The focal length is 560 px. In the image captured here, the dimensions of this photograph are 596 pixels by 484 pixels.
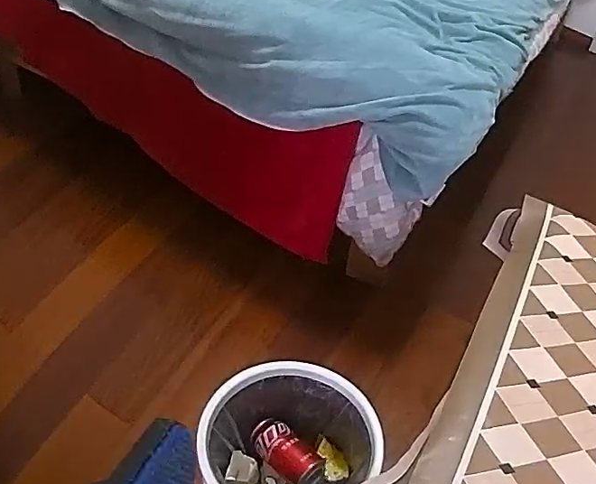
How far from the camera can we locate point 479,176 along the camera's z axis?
155.5cm

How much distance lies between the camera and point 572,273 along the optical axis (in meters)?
0.709

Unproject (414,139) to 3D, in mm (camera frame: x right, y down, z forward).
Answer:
(178, -162, 844)

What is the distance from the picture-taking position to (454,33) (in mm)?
998

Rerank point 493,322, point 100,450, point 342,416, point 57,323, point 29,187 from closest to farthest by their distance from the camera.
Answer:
point 493,322 → point 342,416 → point 100,450 → point 57,323 → point 29,187

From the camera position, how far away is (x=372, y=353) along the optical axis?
3.633ft

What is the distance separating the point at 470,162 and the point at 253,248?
747 millimetres

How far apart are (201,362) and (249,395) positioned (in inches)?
12.72

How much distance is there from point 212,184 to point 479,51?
0.621m

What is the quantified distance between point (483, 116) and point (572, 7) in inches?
82.48

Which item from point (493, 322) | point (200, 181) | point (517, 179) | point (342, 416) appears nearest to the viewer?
point (493, 322)

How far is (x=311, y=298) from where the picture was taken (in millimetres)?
1201

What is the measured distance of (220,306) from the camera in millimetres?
1170

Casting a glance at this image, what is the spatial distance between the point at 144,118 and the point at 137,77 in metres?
0.102

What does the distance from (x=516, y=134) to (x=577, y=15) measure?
3.969 feet

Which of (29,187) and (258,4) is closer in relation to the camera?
(258,4)

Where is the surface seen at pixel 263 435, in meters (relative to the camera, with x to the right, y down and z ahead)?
(-0.060, 0.285, 0.790)

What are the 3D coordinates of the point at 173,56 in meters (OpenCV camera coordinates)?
(-0.259, -0.364, 1.047)

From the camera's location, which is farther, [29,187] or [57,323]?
[29,187]

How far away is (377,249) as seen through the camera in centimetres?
101.8

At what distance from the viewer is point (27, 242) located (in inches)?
49.40

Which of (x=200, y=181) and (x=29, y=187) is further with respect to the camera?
(x=29, y=187)

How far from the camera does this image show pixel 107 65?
1.202 m
